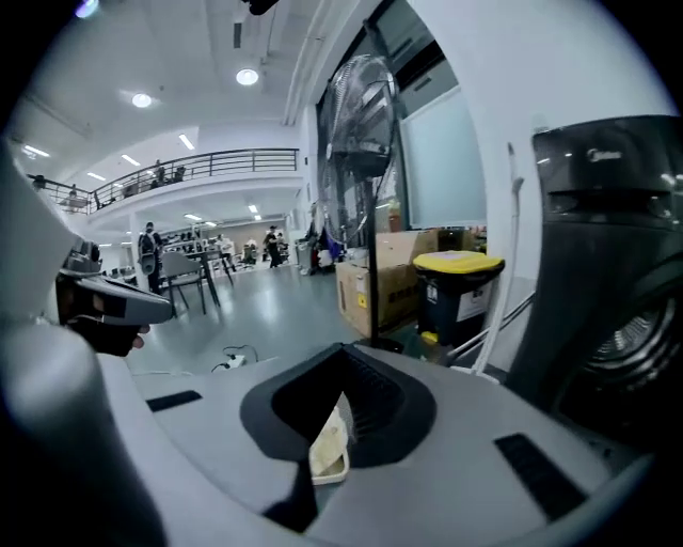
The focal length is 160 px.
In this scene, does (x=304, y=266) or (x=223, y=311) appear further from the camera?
(x=304, y=266)

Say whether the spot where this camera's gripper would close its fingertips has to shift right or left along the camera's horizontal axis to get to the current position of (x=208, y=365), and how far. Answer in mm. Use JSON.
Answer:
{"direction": "left", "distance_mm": 890}

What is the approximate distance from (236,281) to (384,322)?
3.57 metres

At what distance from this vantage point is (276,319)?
145.2 centimetres

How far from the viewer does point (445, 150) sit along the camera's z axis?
43.68 inches

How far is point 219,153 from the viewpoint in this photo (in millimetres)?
3644

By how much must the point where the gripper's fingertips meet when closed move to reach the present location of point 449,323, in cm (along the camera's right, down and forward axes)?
(55.9, 23.2, 62.7)

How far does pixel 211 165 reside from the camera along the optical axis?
3.60 meters

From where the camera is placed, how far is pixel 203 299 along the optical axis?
165.1 centimetres

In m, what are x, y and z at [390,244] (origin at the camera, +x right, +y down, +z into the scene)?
(0.387, -0.209, 1.330)

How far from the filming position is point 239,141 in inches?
152.37

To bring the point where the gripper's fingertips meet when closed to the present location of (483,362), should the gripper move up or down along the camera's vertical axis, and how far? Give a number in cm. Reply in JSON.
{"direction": "down", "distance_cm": 27.4}

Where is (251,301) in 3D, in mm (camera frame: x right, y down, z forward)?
(-1250, 444, 1969)

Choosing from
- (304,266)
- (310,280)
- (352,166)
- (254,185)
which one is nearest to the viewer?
(352,166)

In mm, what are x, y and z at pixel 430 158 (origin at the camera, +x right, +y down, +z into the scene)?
(837, -1070, 1277)

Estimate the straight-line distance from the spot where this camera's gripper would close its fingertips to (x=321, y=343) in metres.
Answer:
1.09

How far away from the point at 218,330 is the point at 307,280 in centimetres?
178.5

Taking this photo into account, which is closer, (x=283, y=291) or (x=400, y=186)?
(x=400, y=186)

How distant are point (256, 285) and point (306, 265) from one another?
3.731ft

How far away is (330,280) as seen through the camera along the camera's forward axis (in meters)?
2.75

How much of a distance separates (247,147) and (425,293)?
627.3 cm

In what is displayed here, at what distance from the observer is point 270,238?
205.75 inches

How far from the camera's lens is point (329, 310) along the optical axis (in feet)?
5.29

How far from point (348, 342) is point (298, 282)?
6.492 feet

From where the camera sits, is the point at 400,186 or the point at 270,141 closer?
the point at 400,186

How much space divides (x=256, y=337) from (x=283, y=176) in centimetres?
492.9

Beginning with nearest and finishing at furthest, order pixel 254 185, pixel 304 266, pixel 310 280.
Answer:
pixel 310 280, pixel 304 266, pixel 254 185
